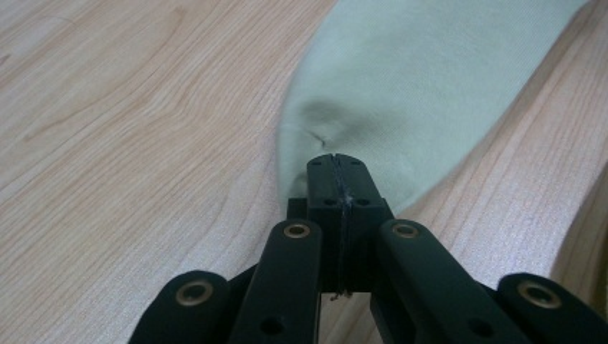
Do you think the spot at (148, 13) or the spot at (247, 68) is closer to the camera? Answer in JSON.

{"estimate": "spot at (247, 68)"}

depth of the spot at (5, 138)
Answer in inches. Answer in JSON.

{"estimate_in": 5.6}

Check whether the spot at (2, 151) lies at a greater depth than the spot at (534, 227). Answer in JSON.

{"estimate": true}

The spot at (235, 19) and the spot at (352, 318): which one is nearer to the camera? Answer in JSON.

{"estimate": "spot at (352, 318)"}

